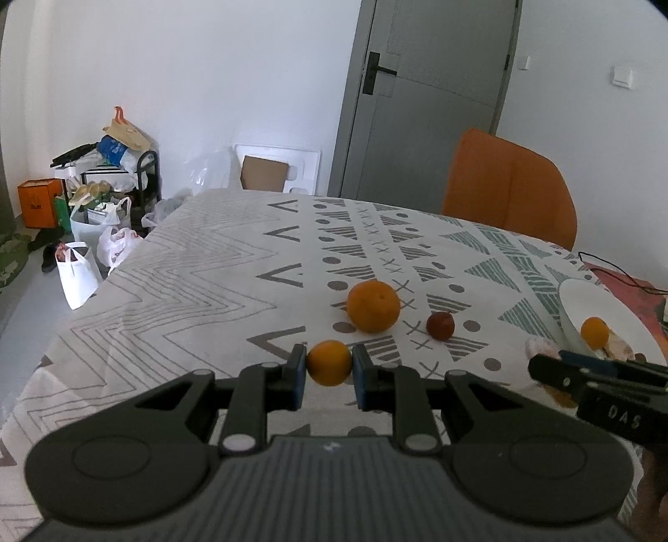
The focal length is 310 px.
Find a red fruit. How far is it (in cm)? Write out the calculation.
Location: (439, 325)
Edge pixels: (440, 311), (440, 341)
Size in pixels = 341 − 311 = 30 px
True size ≈ 2.5 cm
Distance from the camera = focal length × true size ÷ size in pixels = 310 × 2.5 ÷ 30 = 25.8 cm
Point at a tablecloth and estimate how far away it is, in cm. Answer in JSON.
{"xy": [188, 271], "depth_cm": 26.9}
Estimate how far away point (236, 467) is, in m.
0.050
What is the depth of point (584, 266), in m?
0.428
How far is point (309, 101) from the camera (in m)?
1.389
